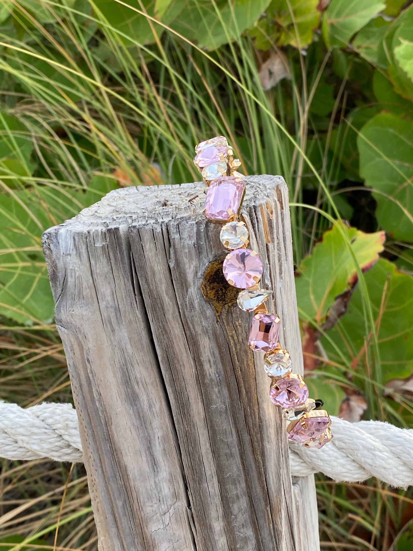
**Question:** Sanity check: how long is the rhinestone headband really (centimetres)? Format: JSON
**Answer:** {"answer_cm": 14.8}

**Question:** distance camera the rhinestone headband
Measure in centimetres. Format: JSON
**Answer:** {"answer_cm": 28.2}

